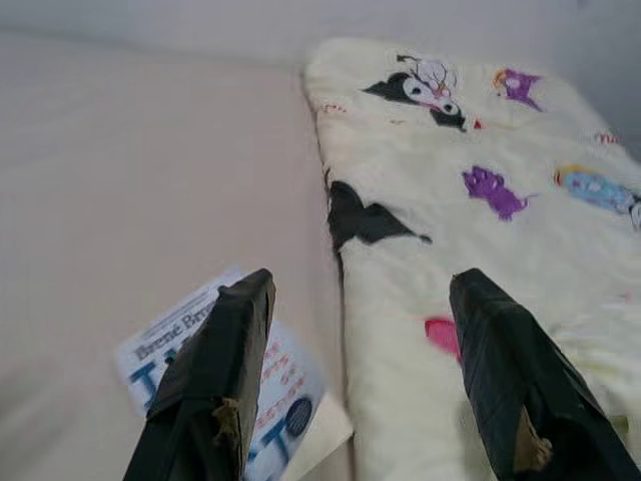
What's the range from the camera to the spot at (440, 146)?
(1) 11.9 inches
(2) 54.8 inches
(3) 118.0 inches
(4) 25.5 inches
(4)
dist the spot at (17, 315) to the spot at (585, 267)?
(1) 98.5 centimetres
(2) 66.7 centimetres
(2)
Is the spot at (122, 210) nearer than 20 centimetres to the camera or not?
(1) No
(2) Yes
(1)
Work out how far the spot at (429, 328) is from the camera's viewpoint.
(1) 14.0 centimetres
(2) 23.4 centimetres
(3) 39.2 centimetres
(3)
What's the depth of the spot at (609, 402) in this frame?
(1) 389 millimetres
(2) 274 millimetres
(2)
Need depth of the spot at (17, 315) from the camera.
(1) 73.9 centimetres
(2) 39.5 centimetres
(2)
